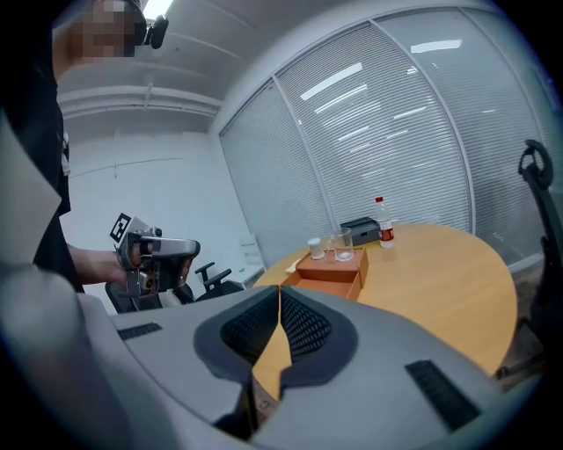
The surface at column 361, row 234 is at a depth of 63cm.
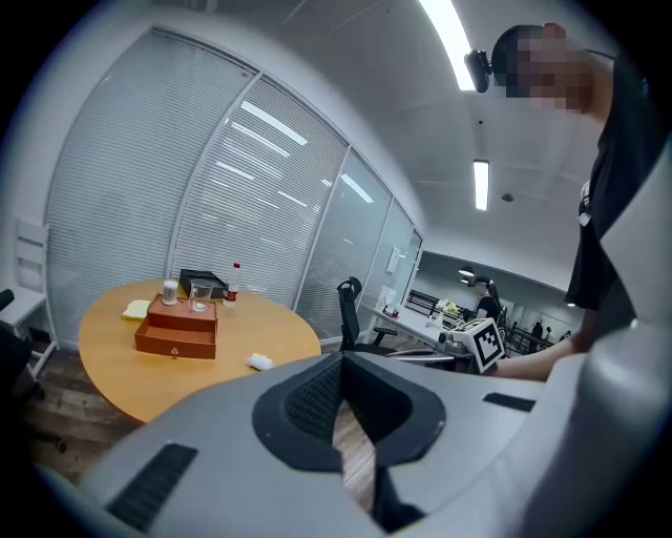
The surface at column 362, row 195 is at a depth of 182cm.
